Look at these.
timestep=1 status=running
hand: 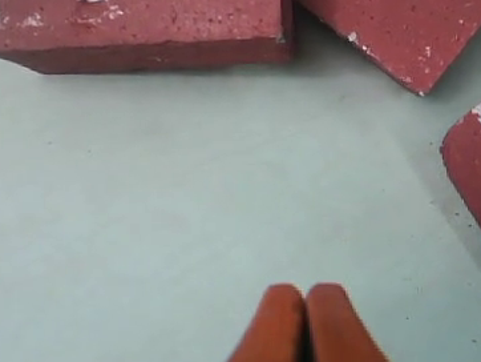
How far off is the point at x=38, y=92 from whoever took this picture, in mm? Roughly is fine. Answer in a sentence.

It's roughly 312 mm from the lens.

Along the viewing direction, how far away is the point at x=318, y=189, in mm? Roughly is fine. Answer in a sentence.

It's roughly 325 mm from the lens.

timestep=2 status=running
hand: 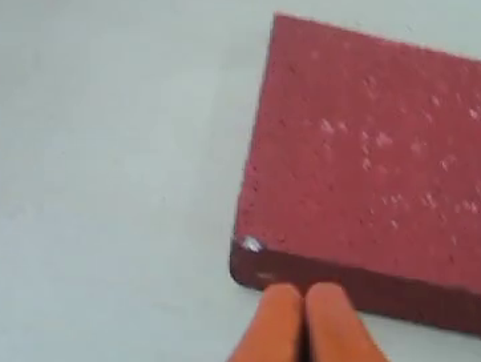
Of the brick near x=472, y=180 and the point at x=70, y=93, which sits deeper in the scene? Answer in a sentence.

That's the point at x=70, y=93.

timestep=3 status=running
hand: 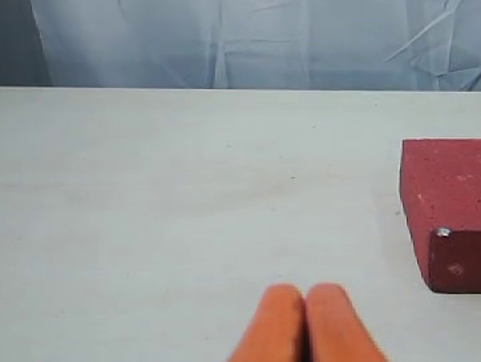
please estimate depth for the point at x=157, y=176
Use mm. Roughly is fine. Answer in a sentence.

I'd estimate 551 mm.

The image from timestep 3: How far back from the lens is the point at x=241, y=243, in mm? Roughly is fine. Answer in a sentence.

The camera is 463 mm from the point at x=241, y=243.

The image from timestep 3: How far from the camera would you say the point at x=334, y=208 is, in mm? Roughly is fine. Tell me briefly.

Looks like 497 mm.

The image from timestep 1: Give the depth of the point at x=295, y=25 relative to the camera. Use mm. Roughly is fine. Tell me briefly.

Close to 357 mm.

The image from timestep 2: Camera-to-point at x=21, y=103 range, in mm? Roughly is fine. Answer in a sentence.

The depth is 333 mm.

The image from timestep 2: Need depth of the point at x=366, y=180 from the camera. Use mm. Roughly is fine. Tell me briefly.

Estimated at 274 mm.

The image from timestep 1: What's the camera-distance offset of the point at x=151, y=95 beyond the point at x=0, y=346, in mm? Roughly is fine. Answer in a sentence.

The point at x=151, y=95 is 52 mm farther back.

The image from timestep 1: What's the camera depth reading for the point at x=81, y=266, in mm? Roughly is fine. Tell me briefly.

About 288 mm from the camera.

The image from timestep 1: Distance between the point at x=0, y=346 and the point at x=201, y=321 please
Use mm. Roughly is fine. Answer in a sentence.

It's about 80 mm.

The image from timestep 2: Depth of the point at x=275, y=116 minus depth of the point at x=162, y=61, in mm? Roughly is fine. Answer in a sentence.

Depth difference is -70 mm.

